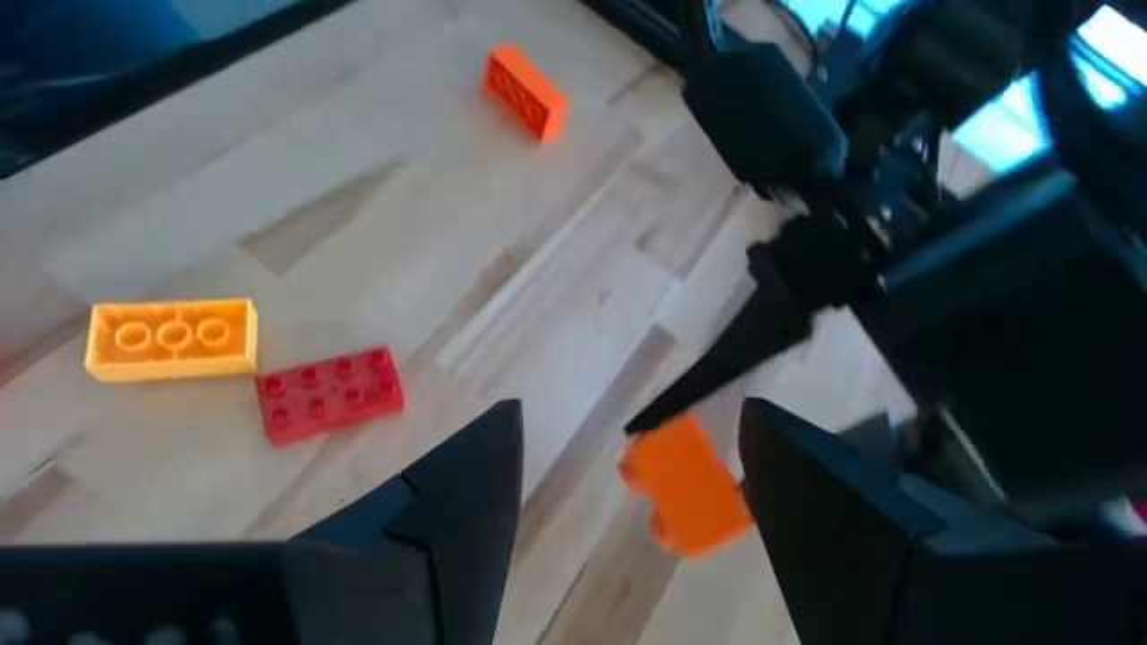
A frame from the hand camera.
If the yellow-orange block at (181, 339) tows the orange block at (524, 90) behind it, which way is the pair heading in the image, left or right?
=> Left.
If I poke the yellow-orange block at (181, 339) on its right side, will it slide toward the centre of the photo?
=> No.
